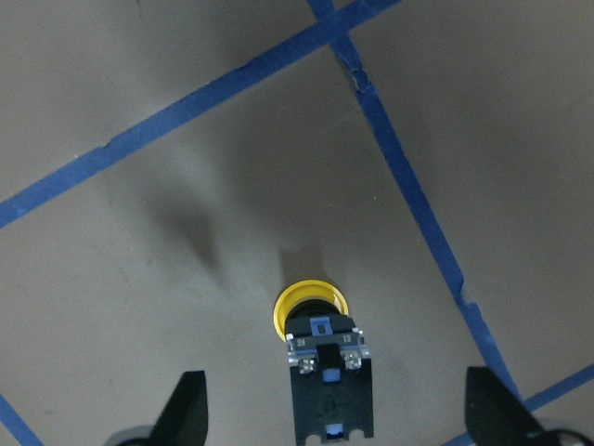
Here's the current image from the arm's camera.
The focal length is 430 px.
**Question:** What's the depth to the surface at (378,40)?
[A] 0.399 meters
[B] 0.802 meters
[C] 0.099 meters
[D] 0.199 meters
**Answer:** D

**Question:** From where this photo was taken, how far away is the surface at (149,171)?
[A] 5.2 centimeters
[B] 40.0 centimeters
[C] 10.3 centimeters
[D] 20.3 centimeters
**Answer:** D

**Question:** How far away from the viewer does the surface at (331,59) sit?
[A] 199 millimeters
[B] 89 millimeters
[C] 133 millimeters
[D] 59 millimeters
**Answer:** A

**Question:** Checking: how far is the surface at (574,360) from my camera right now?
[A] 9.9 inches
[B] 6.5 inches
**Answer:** A

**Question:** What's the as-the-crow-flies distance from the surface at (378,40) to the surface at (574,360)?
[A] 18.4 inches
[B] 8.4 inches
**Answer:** B

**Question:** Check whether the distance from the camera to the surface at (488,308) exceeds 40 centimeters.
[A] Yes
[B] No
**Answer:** B

